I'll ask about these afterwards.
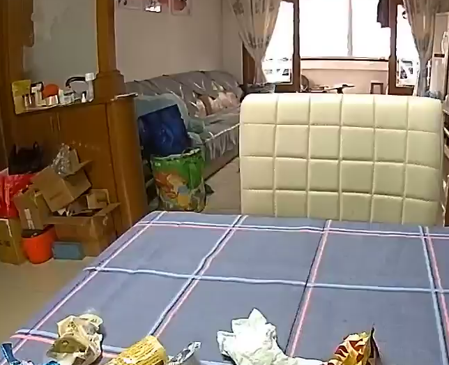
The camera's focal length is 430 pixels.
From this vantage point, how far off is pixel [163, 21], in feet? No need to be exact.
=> 15 feet
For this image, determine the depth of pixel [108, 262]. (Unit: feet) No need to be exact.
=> 2 feet
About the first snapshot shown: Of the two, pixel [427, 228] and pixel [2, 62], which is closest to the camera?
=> pixel [427, 228]
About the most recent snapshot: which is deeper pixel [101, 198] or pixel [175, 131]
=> pixel [175, 131]
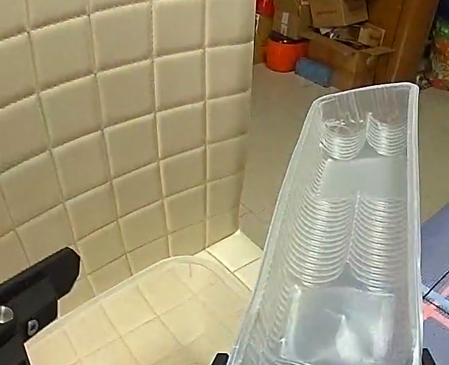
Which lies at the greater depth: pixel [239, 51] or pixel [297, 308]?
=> pixel [239, 51]
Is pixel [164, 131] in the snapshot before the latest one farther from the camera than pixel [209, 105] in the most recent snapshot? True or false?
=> true
